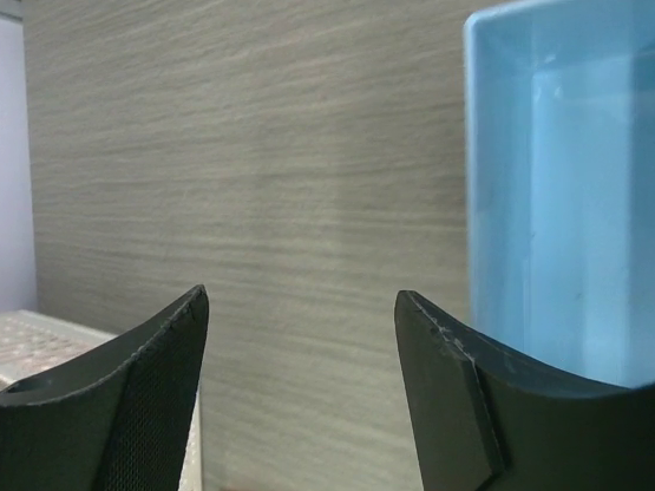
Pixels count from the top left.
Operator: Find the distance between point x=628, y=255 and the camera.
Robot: about 17.8 centimeters
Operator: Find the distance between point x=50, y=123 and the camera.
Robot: about 39.6 centimeters
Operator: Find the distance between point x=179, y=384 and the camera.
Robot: about 11.5 centimeters
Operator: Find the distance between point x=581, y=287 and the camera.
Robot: about 18.7 centimeters
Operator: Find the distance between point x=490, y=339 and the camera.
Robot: about 10.3 centimeters
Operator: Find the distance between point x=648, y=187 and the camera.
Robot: about 17.3 centimeters
